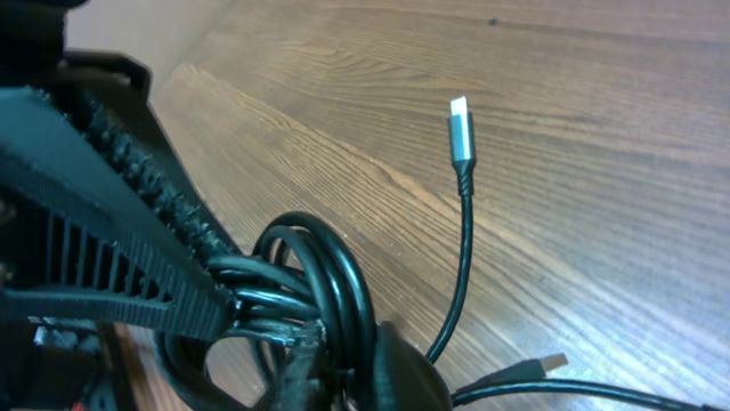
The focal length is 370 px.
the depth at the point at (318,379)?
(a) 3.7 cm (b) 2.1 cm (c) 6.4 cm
c
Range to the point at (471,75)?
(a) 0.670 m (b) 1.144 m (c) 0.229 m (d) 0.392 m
d
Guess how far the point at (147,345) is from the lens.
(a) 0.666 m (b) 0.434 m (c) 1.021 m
b
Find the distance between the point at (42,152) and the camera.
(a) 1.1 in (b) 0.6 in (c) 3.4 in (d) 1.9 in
c
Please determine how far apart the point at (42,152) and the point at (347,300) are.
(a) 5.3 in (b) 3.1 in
b
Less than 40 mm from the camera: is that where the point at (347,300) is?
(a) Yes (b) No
b
